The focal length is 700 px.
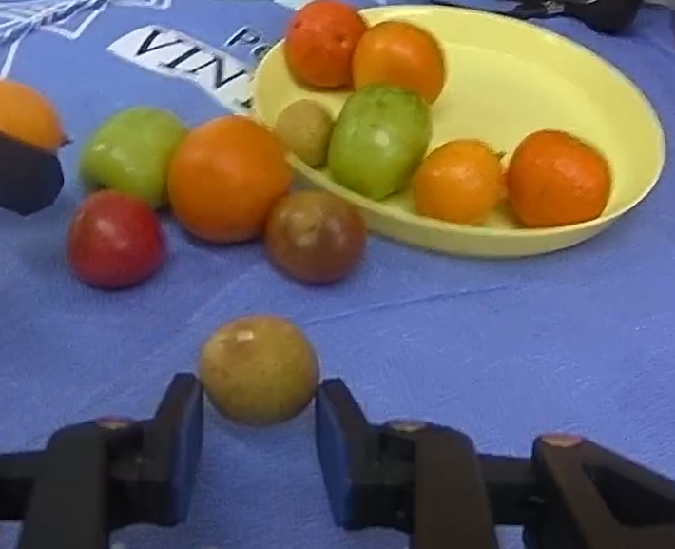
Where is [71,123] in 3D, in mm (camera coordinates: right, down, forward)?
(-113, -64, 285)

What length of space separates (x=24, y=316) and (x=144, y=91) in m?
0.142

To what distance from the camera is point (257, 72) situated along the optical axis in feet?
1.002

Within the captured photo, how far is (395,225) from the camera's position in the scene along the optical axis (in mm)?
250

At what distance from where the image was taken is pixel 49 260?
8.91 inches

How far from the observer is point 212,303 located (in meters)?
0.223

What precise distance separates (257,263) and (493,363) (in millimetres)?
85

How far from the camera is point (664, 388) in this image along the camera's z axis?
0.215 metres

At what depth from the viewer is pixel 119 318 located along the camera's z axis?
0.702ft

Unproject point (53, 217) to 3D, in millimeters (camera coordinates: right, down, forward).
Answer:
(-101, -20, 240)

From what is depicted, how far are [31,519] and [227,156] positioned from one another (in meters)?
0.175

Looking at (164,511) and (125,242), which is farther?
(125,242)

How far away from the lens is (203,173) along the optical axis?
0.751ft

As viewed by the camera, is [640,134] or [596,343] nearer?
[596,343]

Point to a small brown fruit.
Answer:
(260, 368)

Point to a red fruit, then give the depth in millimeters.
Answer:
(115, 240), 212 millimeters

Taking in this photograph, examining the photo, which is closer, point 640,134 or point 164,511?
point 164,511

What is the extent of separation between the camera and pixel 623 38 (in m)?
0.421
